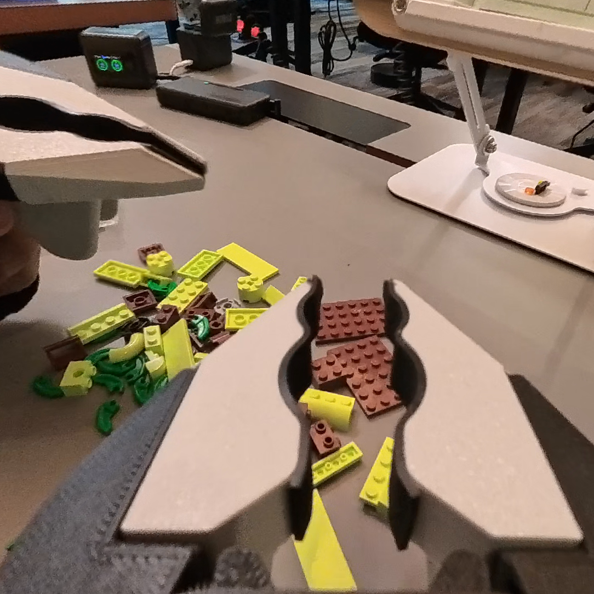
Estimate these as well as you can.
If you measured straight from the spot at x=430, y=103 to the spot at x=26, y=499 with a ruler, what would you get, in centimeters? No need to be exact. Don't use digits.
two hundred fifty centimetres
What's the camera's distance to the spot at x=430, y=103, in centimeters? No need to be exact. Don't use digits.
two hundred twenty-nine centimetres
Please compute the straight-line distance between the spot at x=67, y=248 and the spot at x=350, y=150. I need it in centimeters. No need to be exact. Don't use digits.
thirty-four centimetres
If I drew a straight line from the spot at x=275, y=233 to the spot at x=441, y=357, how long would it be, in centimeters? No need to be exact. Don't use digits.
twenty-seven centimetres
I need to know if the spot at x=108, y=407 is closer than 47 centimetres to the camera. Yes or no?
yes
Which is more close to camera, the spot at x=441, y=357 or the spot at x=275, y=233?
the spot at x=441, y=357
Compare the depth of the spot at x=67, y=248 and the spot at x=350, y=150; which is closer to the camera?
the spot at x=67, y=248
